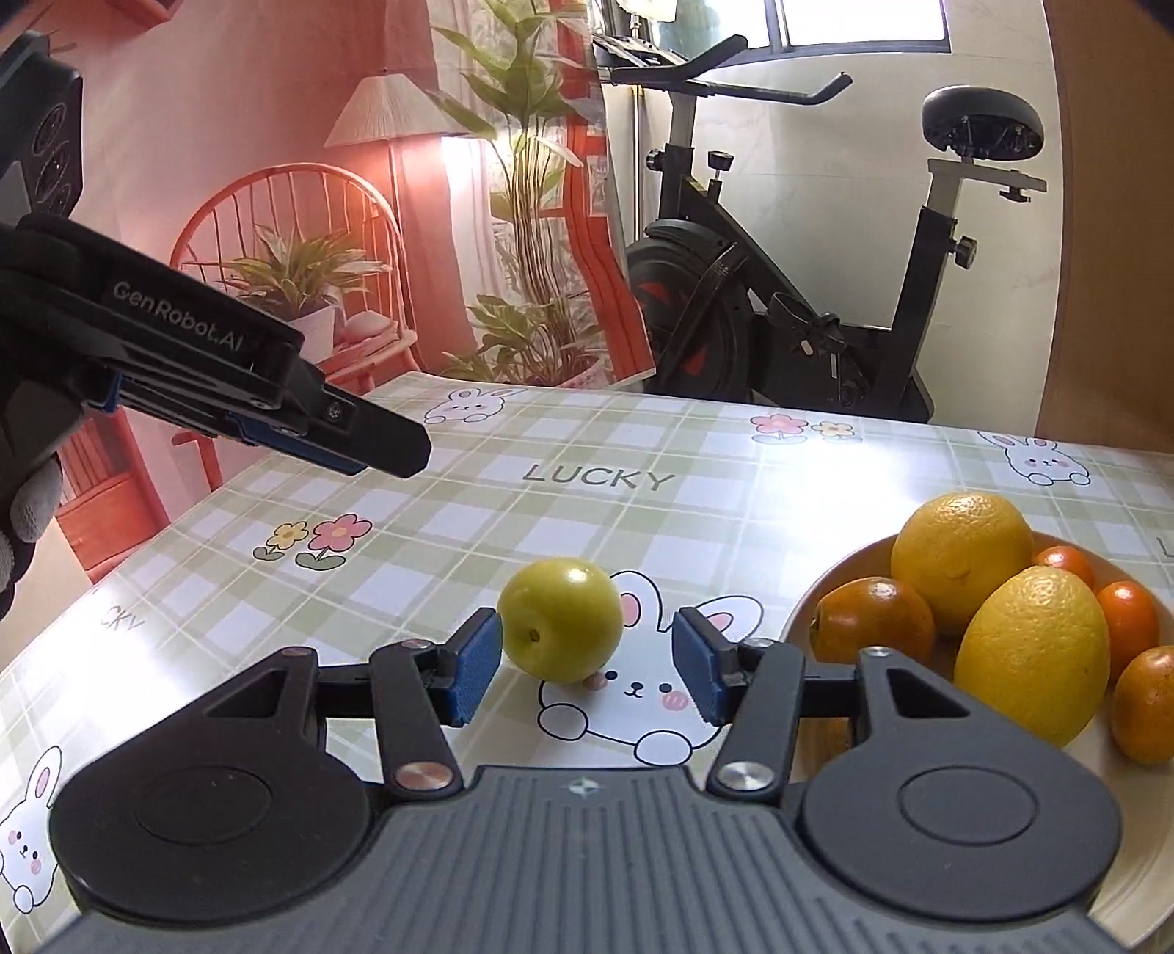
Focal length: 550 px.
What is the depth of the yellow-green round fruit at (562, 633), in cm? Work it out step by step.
True size ≈ 4.5 cm
Opposite edges: (550, 558), (571, 684)
Apparent size = √((571 − 550)² + (684 − 558)²) = 128 px
Depth = focal length × true size / apparent size = 550 × 4.5 / 128 = 19.3 cm
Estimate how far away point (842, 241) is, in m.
1.058
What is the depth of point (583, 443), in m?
0.366
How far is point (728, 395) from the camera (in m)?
1.159
